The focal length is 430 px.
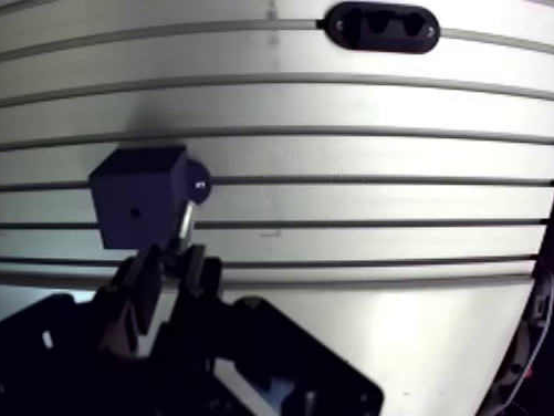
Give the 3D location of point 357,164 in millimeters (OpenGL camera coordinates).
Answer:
(79, 43, -408)

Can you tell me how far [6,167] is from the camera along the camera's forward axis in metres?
0.403

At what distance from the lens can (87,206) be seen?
1.401ft

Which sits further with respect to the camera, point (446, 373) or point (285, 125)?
point (446, 373)

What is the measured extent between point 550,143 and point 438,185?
14.8cm

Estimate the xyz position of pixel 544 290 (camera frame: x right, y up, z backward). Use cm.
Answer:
(35.3, -10.4, -46.8)

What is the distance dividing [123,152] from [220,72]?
12.1cm

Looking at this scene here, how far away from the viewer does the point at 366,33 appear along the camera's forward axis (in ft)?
1.065

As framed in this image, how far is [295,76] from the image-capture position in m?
0.376

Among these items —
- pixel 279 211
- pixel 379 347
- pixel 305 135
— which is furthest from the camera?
pixel 379 347

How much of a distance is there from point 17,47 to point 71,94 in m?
0.080

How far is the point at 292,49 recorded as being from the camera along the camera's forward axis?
359mm

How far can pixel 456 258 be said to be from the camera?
1.516 feet

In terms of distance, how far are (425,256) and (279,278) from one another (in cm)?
16.7

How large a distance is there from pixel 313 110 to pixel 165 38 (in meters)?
0.151

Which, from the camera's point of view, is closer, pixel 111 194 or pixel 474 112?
pixel 111 194

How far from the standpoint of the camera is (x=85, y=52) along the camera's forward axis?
1.158ft

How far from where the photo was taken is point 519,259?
46.6 centimetres

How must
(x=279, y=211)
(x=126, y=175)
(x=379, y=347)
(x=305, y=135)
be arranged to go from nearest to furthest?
(x=126, y=175) < (x=305, y=135) < (x=279, y=211) < (x=379, y=347)

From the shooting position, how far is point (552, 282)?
465 millimetres

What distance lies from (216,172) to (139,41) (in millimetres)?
147

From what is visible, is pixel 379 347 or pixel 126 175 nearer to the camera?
pixel 126 175

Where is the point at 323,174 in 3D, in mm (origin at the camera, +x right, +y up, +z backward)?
(45, 33, -412)
